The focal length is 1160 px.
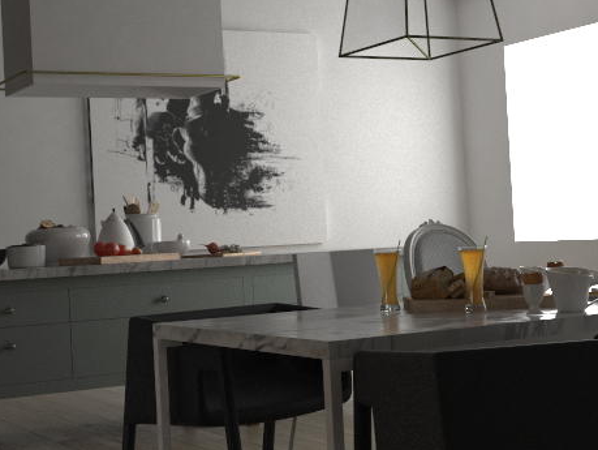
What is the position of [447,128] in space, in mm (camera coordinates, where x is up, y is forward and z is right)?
(651, 7867, 997)

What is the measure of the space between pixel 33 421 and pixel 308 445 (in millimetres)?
1536

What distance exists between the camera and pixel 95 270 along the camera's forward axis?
14.7 feet

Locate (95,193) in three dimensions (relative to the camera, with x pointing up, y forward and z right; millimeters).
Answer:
(178, 6501, -1154)

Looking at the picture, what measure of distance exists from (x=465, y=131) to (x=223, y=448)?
4.05 metres

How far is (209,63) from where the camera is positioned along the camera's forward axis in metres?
5.17

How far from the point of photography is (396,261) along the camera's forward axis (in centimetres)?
308

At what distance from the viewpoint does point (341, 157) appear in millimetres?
7420

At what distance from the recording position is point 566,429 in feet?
6.49

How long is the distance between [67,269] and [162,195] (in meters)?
2.34

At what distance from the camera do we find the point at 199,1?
5.16 m

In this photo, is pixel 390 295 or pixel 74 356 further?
pixel 74 356

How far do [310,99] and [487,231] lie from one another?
152cm

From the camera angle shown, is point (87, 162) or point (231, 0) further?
point (231, 0)

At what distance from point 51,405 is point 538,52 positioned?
161 inches

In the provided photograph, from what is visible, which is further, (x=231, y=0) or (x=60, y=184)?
(x=231, y=0)

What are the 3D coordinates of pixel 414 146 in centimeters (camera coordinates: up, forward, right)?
(52, 772, 76)

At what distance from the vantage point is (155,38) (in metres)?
5.04

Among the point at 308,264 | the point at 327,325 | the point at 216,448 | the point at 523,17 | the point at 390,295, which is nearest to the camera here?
the point at 327,325

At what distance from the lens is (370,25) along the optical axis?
2.99 m

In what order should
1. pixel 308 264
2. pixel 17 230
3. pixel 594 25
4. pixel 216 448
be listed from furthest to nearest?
pixel 594 25 → pixel 17 230 → pixel 216 448 → pixel 308 264

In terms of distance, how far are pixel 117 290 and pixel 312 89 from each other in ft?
9.83

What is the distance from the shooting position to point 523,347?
6.53 feet
